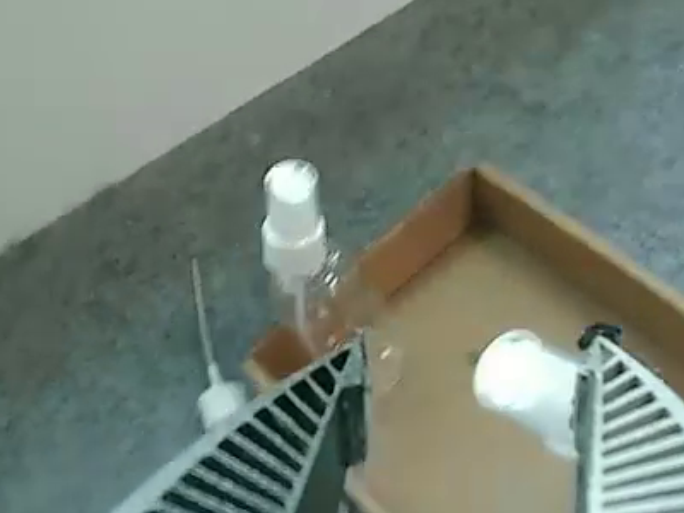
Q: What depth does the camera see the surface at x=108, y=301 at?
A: 45.1 cm
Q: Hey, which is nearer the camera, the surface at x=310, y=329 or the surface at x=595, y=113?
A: The surface at x=310, y=329
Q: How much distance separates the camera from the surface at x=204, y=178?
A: 48.3 cm
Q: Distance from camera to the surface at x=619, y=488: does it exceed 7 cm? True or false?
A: True
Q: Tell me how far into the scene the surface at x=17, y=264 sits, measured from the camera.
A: 48.8 cm
